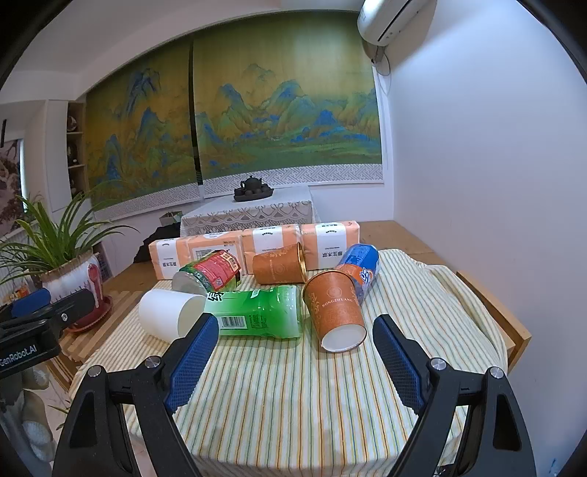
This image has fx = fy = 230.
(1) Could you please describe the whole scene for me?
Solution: A striped cloth covers a broad surface in a bright room, with several colourful cylindrical containers and a row of orange-and-white boxes on it. Behind it are window coverings painted with blue mountains, and a dark ornament on a lace-covered stand. Black gripper fingers reach in from the bottom of the view.
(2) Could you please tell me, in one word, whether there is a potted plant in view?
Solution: Yes
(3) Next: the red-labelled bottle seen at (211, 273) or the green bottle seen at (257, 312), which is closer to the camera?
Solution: green bottle
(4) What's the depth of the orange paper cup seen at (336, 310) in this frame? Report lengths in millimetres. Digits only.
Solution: 238
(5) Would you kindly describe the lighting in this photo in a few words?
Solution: Bright and fairly even
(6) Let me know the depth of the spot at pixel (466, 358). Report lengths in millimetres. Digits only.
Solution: 190
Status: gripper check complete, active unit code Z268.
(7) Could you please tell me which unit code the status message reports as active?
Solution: The active unit code is Z268.
